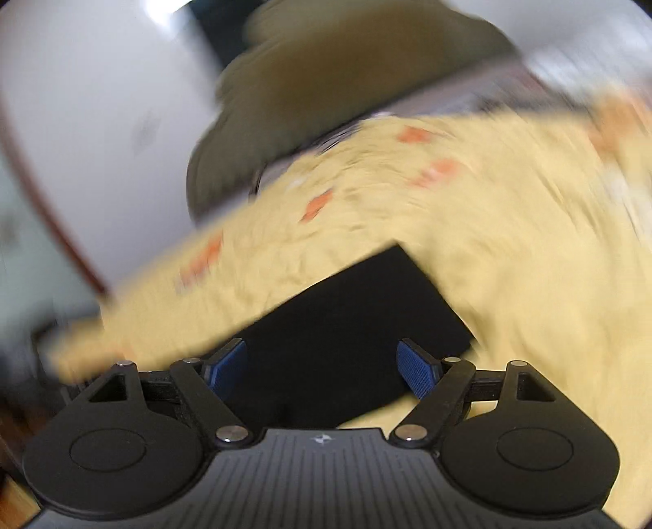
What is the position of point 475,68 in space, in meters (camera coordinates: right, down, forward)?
(0.823, -1.144, 1.225)

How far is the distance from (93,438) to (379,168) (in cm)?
50.8

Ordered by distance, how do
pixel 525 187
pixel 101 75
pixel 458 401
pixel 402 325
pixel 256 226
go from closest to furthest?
1. pixel 458 401
2. pixel 402 325
3. pixel 525 187
4. pixel 256 226
5. pixel 101 75

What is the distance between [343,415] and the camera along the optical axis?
161 millimetres

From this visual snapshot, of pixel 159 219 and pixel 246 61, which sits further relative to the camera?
pixel 159 219

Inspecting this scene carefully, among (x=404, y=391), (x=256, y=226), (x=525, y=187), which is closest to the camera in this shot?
(x=404, y=391)

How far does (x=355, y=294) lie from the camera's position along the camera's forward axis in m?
0.233

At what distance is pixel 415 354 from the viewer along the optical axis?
118 mm

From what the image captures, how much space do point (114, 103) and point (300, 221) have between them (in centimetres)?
147.6

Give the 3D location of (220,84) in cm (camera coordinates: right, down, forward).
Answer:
(-48.7, -89.4, 114.8)

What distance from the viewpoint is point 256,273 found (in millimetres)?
399

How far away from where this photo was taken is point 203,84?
3.887ft

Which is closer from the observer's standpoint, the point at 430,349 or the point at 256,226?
the point at 430,349

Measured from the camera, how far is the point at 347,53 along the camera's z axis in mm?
1169

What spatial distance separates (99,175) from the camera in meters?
1.231

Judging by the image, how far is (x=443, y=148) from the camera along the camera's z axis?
428 millimetres

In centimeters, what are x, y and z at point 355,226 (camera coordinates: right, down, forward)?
(3.5, -5.9, 34.6)

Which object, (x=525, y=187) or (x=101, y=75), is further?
(x=101, y=75)

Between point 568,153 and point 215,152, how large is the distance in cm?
139.2

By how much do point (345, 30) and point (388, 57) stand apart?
25.3cm

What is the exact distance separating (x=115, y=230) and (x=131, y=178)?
31.0 cm

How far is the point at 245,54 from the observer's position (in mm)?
1102

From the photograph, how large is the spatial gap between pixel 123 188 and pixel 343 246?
59.63 inches
